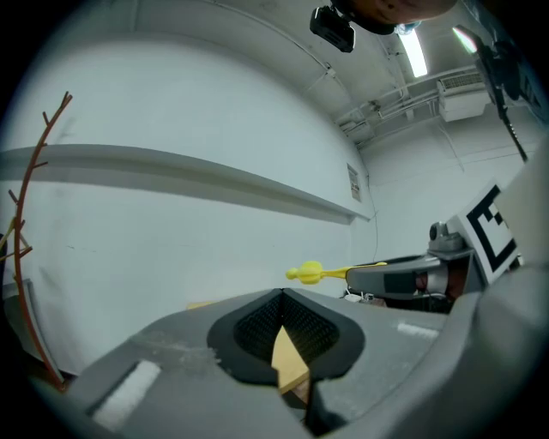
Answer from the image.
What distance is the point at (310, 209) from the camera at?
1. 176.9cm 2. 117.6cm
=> 2. 117.6cm
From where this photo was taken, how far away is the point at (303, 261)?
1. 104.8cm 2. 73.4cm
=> 1. 104.8cm
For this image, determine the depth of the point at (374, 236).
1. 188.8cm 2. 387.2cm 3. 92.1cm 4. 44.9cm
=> 1. 188.8cm
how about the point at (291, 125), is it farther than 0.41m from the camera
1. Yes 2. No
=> 1. Yes
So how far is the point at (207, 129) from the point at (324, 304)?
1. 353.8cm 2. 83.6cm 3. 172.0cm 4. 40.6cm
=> 2. 83.6cm
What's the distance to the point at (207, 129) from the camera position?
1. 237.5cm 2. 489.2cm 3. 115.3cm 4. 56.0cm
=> 4. 56.0cm
